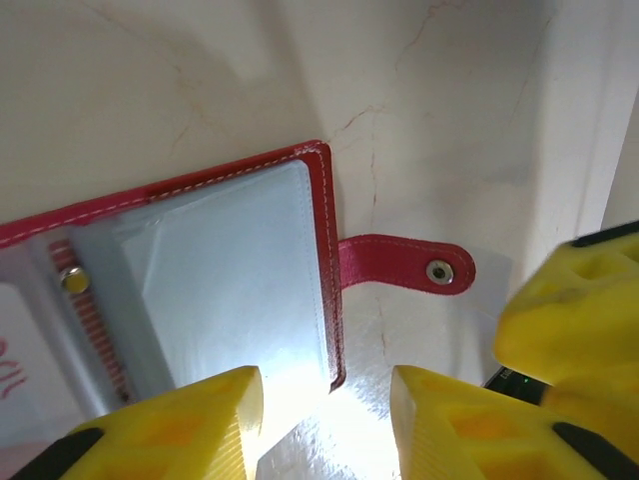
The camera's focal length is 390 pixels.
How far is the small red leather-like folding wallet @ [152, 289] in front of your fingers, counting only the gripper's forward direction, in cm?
0.9 centimetres from the fingertips.
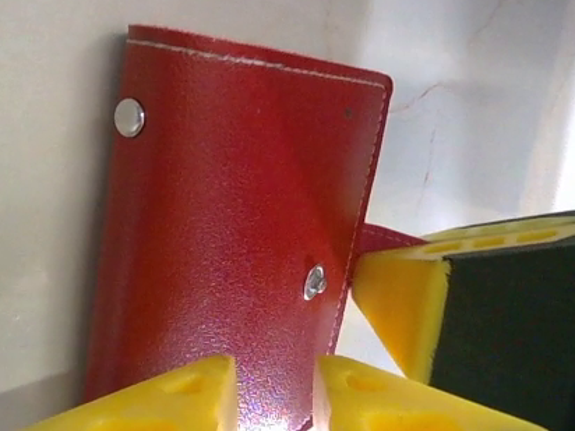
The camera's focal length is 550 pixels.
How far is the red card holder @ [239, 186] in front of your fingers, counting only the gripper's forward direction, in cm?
2.7 centimetres from the fingertips.
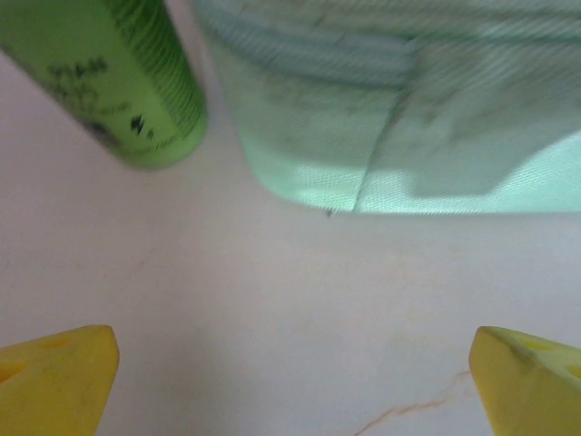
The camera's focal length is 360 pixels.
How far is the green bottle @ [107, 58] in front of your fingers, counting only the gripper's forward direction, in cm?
4.0 centimetres from the fingertips.
